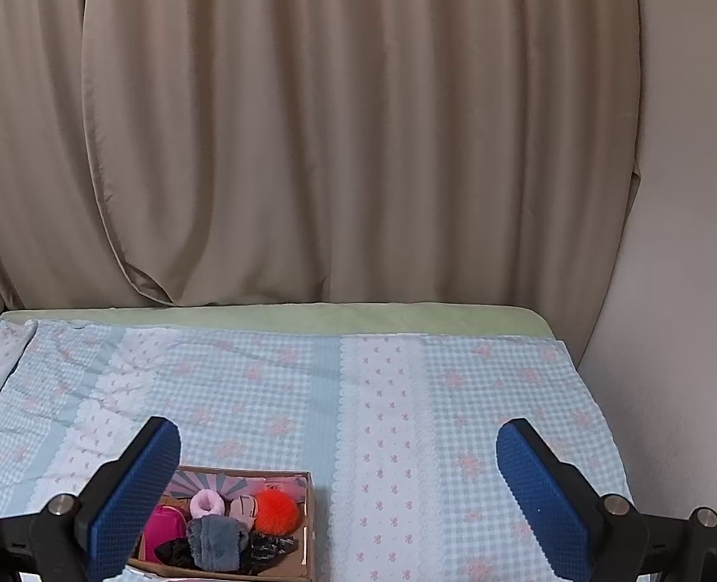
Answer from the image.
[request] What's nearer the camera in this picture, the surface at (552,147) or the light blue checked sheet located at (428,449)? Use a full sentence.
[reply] The closer one is the light blue checked sheet located at (428,449).
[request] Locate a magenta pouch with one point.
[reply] (165,530)
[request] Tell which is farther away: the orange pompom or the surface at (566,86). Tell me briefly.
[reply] The surface at (566,86) is farther.
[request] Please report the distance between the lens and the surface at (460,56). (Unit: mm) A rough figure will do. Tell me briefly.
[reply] Its depth is about 721 mm.
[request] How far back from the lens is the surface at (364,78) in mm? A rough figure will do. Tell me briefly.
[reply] That's 747 mm.
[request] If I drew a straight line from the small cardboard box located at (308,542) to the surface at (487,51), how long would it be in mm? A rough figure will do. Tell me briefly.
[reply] I get 981 mm.
